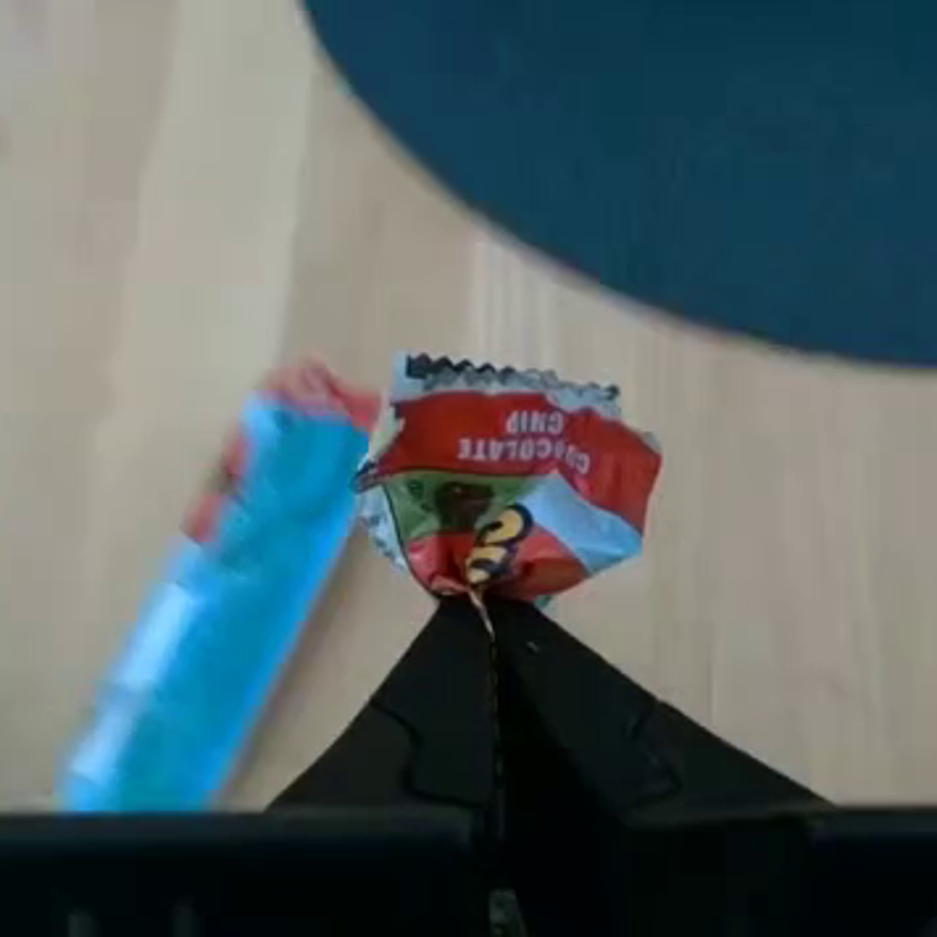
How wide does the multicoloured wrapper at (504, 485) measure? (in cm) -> around 3.5 cm
